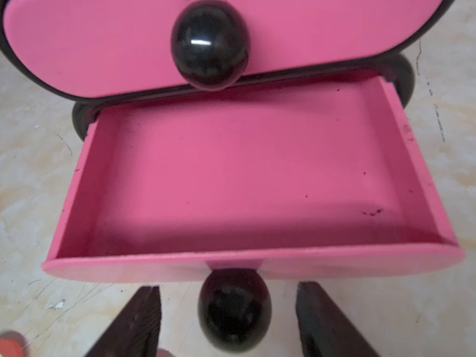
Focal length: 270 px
- width across the round black knob at 211,37: 29 millimeters
